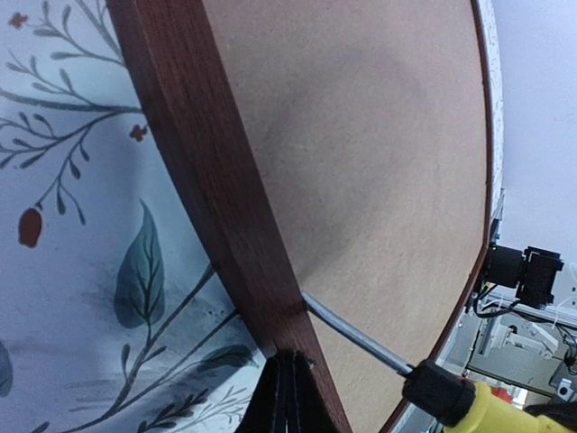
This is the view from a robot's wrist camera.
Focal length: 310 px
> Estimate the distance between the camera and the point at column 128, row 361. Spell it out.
Seven centimetres
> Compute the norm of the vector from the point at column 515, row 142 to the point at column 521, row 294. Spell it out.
Twenty-nine centimetres
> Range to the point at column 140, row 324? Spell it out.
Seven centimetres
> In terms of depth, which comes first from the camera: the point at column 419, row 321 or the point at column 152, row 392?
The point at column 152, row 392
